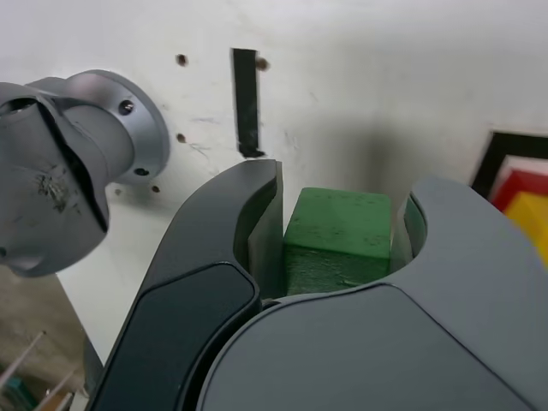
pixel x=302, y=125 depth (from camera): 25.7 centimeters
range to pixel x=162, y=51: 24.9 centimeters
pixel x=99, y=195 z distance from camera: 24.3 centimeters
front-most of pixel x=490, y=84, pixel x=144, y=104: pixel x=490, y=84
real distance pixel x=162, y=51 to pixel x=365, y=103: 15.5 centimeters
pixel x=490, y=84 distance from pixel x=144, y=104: 24.9 centimeters
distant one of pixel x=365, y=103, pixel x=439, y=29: pixel x=365, y=103
